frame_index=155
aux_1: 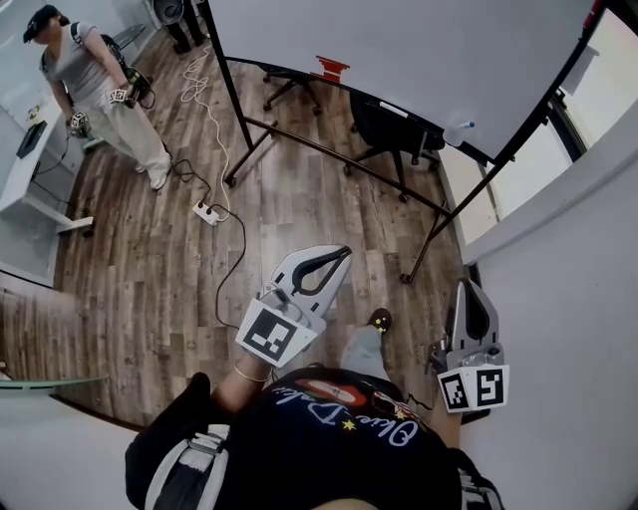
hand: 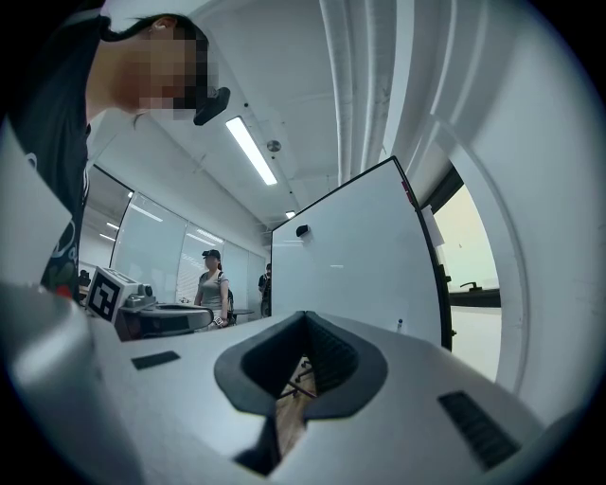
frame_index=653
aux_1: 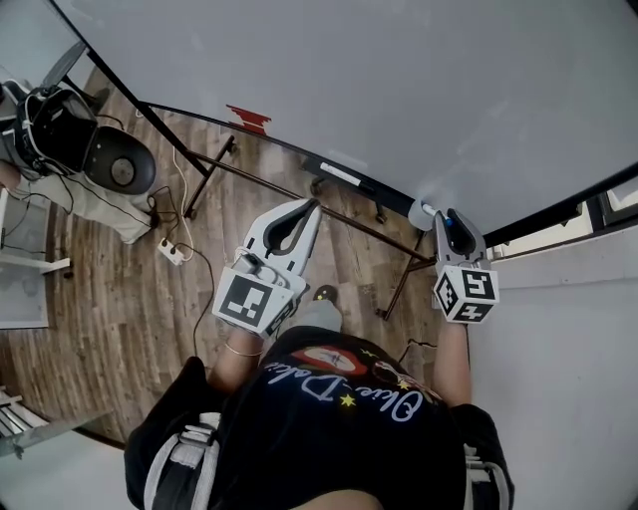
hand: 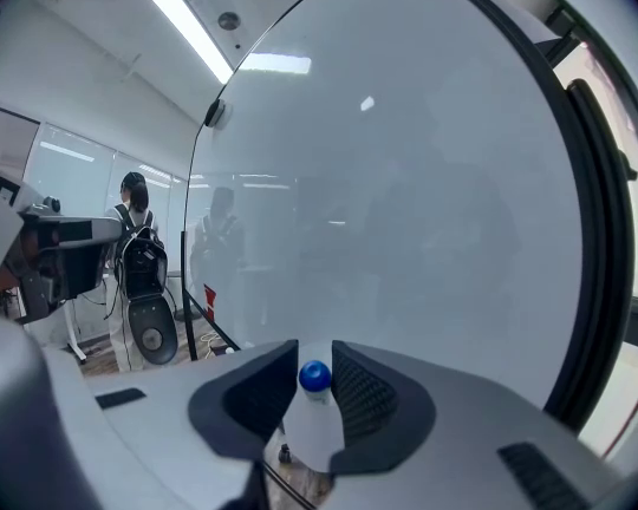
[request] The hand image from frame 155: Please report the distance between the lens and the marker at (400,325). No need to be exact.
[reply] Looks like 0.4 m.
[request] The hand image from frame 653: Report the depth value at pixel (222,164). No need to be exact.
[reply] Somewhere near 0.4 m.
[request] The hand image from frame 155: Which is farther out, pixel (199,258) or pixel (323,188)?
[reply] My answer is pixel (323,188).
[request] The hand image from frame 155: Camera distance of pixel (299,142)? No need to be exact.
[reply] Roughly 2.1 m.
